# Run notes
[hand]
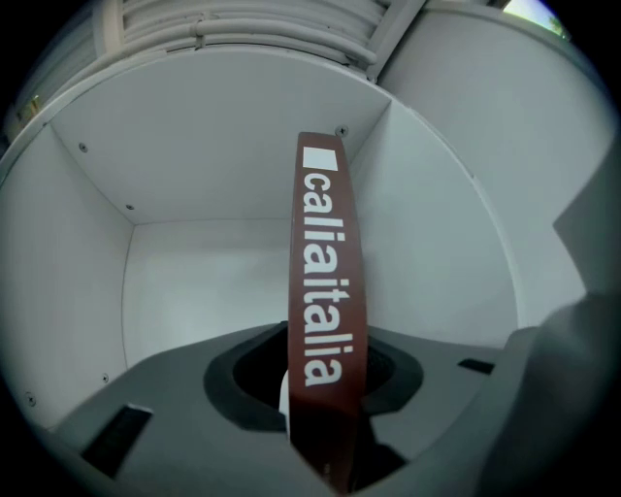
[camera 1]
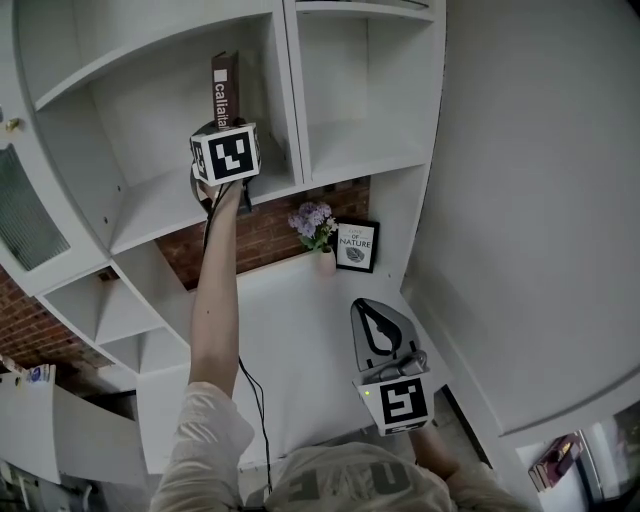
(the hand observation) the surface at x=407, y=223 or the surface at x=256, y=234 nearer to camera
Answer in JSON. {"estimate": "surface at x=407, y=223"}
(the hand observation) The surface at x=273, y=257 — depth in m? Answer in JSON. {"estimate_m": 0.247}
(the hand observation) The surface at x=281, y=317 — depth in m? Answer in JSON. {"estimate_m": 0.217}
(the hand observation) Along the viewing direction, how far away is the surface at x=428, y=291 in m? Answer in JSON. {"estimate_m": 0.098}
